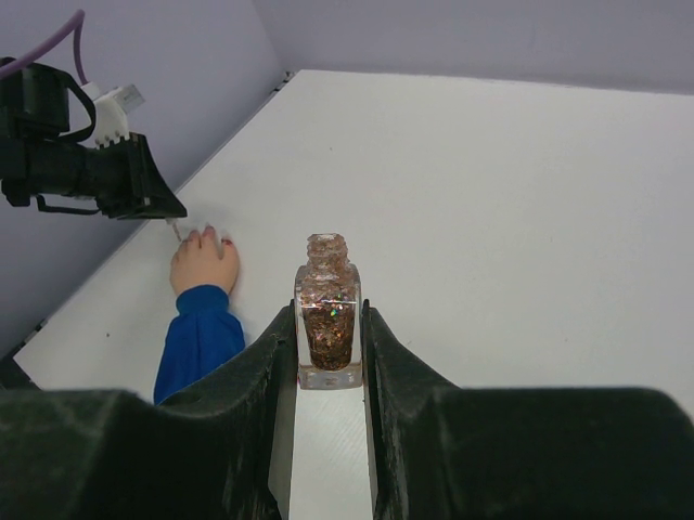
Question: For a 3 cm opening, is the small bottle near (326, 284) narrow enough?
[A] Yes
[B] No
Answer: A

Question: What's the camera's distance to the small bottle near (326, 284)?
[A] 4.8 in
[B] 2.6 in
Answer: A

